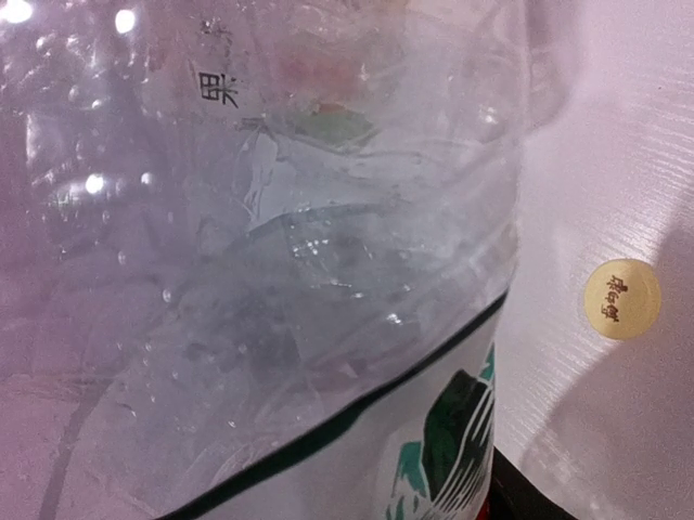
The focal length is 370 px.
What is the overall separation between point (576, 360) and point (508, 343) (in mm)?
39

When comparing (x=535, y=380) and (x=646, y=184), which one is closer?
(x=646, y=184)

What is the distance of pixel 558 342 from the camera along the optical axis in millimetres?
138

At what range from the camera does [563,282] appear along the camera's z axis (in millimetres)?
138

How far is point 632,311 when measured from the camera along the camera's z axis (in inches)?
4.23

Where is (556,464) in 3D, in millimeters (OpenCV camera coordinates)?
(99, 95, 129)

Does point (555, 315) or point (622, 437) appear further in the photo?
point (555, 315)

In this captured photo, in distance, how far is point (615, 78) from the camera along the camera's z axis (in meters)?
0.11

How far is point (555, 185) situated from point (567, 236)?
23mm

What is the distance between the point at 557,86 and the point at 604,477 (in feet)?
0.56

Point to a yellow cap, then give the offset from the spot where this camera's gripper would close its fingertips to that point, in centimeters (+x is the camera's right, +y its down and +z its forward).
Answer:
(621, 299), offset (10.8, -3.4, 1.9)

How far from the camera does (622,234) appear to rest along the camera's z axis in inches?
4.46

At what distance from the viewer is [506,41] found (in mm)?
158

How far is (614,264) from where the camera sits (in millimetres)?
116

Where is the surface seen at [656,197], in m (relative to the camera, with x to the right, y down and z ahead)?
(0.116, -0.020, 0.100)

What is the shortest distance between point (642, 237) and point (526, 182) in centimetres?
6.3

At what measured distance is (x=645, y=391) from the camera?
0.10 meters
